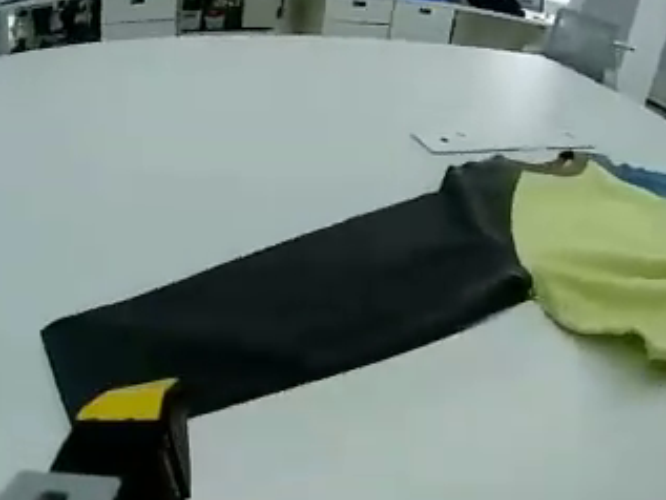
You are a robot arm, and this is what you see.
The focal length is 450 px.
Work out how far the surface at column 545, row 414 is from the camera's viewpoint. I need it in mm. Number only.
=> 215
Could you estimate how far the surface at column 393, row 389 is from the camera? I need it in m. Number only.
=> 0.231
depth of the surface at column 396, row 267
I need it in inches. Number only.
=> 12.1
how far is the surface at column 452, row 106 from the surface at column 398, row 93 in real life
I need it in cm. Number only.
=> 8.6
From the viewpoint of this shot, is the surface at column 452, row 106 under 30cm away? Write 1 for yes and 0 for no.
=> 0
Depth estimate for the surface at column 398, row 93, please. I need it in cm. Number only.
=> 63.9
